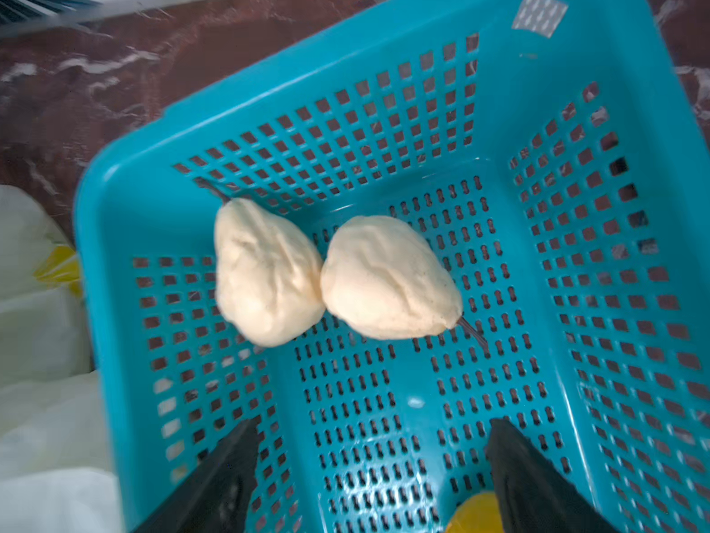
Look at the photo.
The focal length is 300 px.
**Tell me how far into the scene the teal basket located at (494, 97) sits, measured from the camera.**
About 16.2 cm

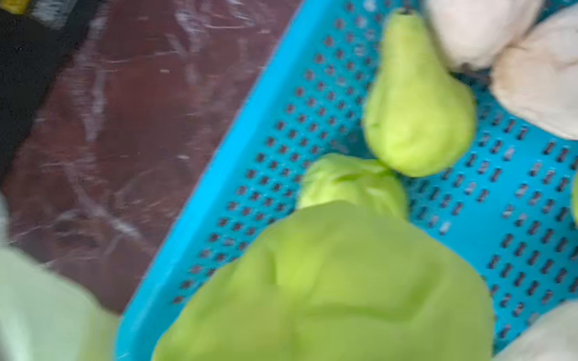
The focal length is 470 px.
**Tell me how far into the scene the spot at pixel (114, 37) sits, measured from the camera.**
About 46.4 cm

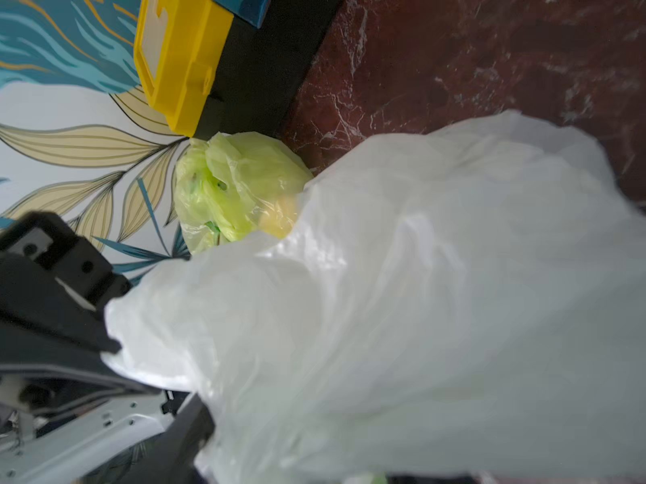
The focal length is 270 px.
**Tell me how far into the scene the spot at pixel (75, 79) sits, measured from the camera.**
About 37.2 cm

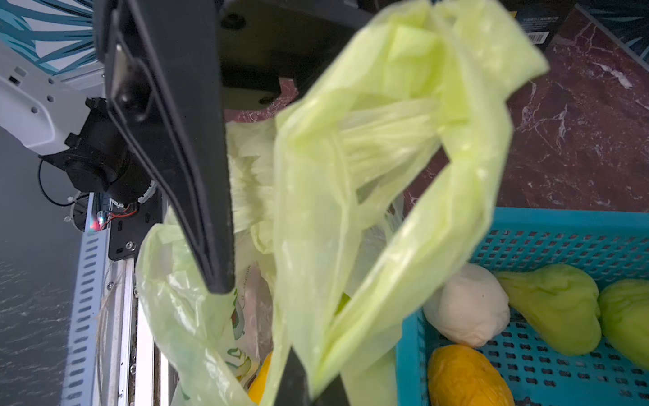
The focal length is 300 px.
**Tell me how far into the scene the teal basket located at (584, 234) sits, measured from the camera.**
About 27.8 cm

